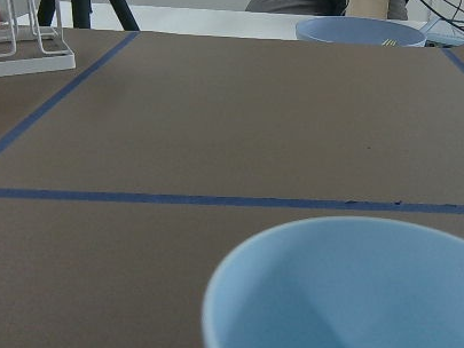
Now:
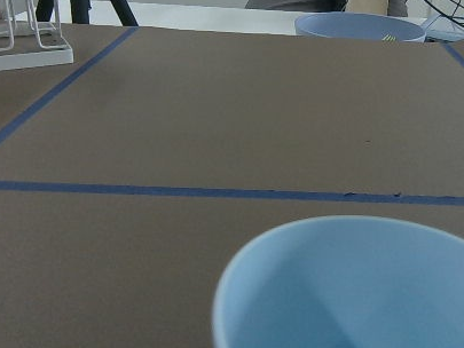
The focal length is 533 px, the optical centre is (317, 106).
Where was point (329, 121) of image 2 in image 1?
[330, 128]
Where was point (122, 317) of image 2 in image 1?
[125, 327]
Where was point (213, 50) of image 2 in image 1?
[214, 56]
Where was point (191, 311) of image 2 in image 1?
[194, 321]
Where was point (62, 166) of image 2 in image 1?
[65, 174]
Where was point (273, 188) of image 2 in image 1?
[274, 196]
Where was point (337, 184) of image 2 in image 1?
[338, 192]
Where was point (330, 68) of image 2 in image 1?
[331, 73]
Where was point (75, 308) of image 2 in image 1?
[78, 318]
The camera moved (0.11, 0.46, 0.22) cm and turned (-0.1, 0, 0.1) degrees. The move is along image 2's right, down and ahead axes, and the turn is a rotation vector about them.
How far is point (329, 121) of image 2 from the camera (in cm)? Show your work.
In image 1: (330, 128)
Lens distortion: small
Without the rotation = (330, 128) rotated by (0.1, 0, -0.1) degrees = (330, 127)
Disparity in y = 127 - 121 = 6 px, too small to triangulate
Estimated depth ~ 43.1 cm
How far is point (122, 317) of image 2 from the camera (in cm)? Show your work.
In image 1: (125, 327)
Lens distortion: small
Without the rotation = (125, 327) rotated by (0.1, 0, -0.1) degrees = (126, 326)
Disparity in y = 326 - 317 = 9 px, too small to triangulate
Estimated depth ~ 22.3 cm
